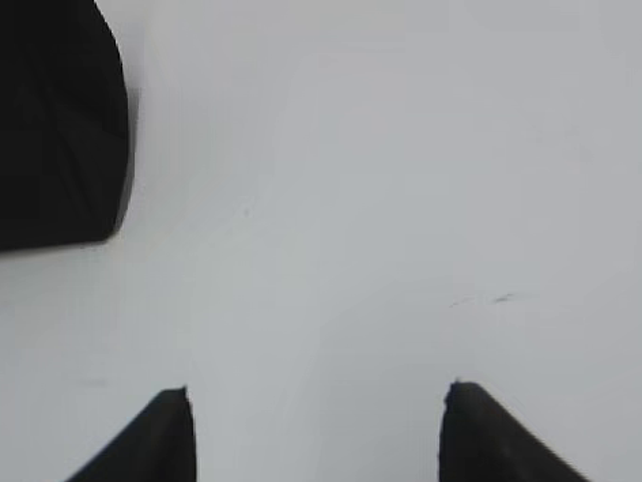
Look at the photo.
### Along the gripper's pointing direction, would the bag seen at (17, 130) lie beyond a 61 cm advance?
no

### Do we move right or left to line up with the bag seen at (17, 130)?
left

